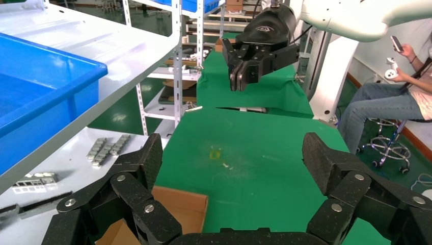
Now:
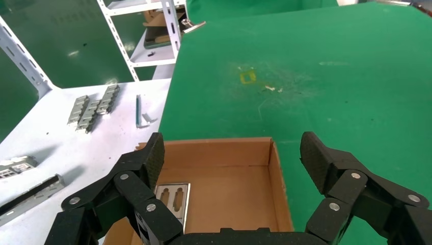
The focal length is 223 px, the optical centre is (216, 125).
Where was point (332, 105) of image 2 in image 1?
[258, 185]
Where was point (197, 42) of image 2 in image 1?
[191, 121]
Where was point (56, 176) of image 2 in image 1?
[71, 192]
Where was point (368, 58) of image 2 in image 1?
[293, 159]
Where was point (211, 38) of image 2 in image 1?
[201, 120]
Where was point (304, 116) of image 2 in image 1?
[238, 188]
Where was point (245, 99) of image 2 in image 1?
[207, 169]
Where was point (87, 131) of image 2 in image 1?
[99, 164]
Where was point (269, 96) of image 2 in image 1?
[222, 171]
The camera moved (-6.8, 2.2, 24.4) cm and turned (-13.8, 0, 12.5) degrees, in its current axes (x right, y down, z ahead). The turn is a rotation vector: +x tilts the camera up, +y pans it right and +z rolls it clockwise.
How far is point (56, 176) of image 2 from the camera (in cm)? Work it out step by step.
Same point in image 1: (71, 192)
Lens distortion: small
Without the rotation = (71, 192) rotated by (13.8, 0, -12.5) degrees = (90, 164)
Shift in x = 90 - 56 = 34 px
Pixels from centre = 90 - 216 = -126 px
Depth = (focal length * move right - pixels from centre * move ahead) / shift = (223 * (-6.8) - (-126) * 24.4) / 34 = (-1516.4 - (-3074.4)) / 34 = 1558 / 34 = 45.8 cm
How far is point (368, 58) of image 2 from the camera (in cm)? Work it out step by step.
Same point in image 1: (293, 159)
Lens distortion: small
Without the rotation = (293, 159) rotated by (13.8, 0, -12.5) degrees = (293, 88)
Shift in x = 293 - 368 = -75 px
Pixels from centre = 293 - 216 = 77 px
Depth = (focal length * move right - pixels from centre * move ahead) / shift = (223 * (-6.8) - 77 * 24.4) / (-75) = (-1516.4 - 1878.8) / (-75) = -3395.2 / (-75) = 45.3 cm
